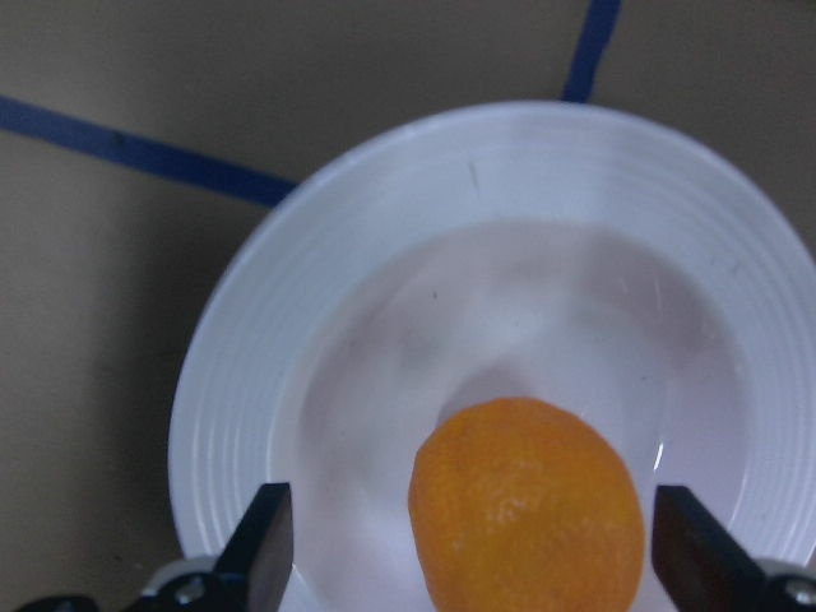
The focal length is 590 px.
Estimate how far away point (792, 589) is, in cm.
10.2
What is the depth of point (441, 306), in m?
0.201
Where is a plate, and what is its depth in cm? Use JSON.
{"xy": [256, 383], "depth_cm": 18.6}
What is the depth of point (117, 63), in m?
0.188
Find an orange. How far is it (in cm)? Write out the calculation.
Location: (529, 509)
Edges: (408, 504), (639, 504)
Apparent size = 639 - 408 = 231 px
Real size ~ 6.9 cm
Depth = focal length * real size / apparent size = 590 * 6.9 / 231 = 17.6 cm
